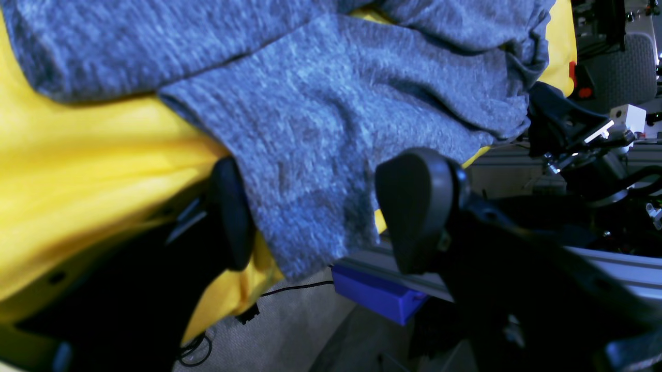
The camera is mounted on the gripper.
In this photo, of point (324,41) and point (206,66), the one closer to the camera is point (206,66).
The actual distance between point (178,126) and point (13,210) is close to 0.044m.
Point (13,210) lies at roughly 0.067m from the camera.
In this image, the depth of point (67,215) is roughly 0.072m.
